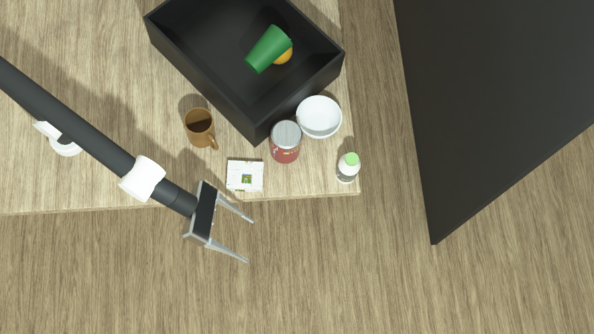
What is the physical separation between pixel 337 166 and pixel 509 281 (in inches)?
40.02

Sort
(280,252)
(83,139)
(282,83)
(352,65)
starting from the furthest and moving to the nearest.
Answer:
(352,65) > (280,252) > (282,83) > (83,139)

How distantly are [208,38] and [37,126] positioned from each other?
0.494m

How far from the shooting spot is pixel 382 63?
93.36 inches

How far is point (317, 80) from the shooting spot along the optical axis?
57.60 inches

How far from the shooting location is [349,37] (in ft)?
7.879

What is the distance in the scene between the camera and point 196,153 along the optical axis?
4.861 ft

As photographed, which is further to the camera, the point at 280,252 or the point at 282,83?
the point at 280,252

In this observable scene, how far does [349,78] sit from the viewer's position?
2340mm

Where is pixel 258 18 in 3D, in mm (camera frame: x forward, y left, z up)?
(1617, 104, 397)

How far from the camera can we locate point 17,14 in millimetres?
1581

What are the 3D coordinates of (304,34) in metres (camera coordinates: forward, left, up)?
(1.551, -0.020, 0.342)

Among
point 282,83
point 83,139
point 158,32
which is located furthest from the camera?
point 282,83

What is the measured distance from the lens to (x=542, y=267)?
2134mm

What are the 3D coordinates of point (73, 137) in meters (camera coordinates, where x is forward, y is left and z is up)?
(1.139, 0.421, 0.056)

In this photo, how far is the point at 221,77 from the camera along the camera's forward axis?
1552 mm

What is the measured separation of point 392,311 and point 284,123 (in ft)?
3.103

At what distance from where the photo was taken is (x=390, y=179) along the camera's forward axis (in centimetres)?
221.0

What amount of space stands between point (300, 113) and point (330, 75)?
12.2 cm

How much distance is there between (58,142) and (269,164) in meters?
0.505

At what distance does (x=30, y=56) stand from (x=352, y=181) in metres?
0.878

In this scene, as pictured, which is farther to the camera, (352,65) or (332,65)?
(352,65)

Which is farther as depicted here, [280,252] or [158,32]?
[280,252]
